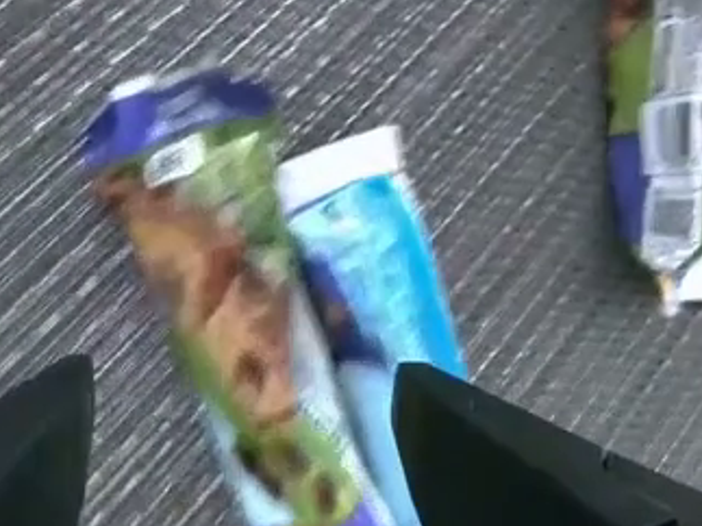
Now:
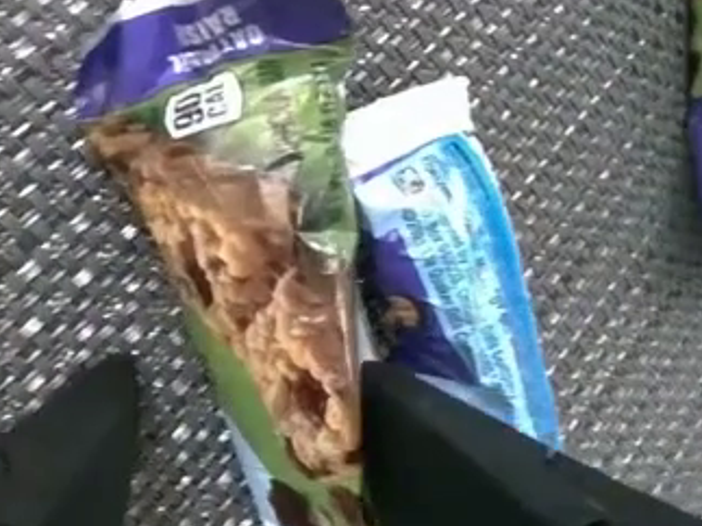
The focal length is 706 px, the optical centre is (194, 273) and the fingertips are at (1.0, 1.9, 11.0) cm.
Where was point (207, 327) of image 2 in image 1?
[179, 322]
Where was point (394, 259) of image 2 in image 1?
[321, 273]
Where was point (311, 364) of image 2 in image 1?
[256, 348]
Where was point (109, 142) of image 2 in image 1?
[108, 186]
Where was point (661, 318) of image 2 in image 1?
[588, 323]
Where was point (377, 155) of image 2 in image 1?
[308, 193]
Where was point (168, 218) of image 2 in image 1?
[150, 242]
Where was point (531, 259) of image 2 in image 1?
[462, 273]
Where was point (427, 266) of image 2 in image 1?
[346, 278]
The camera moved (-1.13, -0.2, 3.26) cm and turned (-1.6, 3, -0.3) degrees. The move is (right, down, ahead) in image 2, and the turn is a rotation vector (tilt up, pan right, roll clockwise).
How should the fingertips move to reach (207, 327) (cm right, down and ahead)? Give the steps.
In image 1: (179, 322)
Lens distortion: small
Without the rotation = (179, 322) rotated by (1.6, -3, 0.3) degrees = (142, 302)
Parallax in x = 142 − 207 = -65 px
Pixels from centre = 142 − 194 = -52 px
Depth = (focal length × move right − pixels from centre × move ahead) / parallax = (706 × (-1.13) − (-52) × 3.26) / (-65) = (-797.78 − (-169.52)) / (-65) = -628.26 / (-65) = 9.7 cm
Right of the camera = (x − centre x) × depth / focal length = (207 − 194) × 9.7 / 706 = 0.2 cm
Down from the camera = (y − centre y) × depth / focal length = (327 − 273) × 9.7 / 706 = 0.7 cm
From the fingertips = (right, down, depth) − fingertips = (0.2, 0.7, 9.7) − (1.0, 1.9, 11.0) = (-0.8, -1.2, -1.3) cm
Is that point where the fingertips would close? maybe
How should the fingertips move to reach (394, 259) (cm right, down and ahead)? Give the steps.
In image 1: (321, 273)
Lens distortion: small
Without the rotation = (321, 273) rotated by (1.6, -3, 0.3) degrees = (283, 254)
Parallax in x = 283 − 394 = -111 px
Pixels from centre = 283 − 194 = 89 px
Depth = (focal length × move right − pixels from centre × move ahead) / parallax = (706 × (-1.13) − 89 × 3.26) / (-111) = (-797.78 − 290.14) / (-111) = -1087.92 / (-111) = 9.8 cm
Right of the camera = (x − centre x) × depth / focal length = (394 − 194) × 9.8 / 706 = 2.8 cm
Down from the camera = (y − centre y) × depth / focal length = (259 − 273) × 9.8 / 706 = -0.2 cm
From the fingertips = (right, down, depth) − fingertips = (2.8, -0.2, 9.8) − (1.0, 1.9, 11.0) = (1.8, -2.1, -1.2) cm
Is that point where the fingertips would close? no
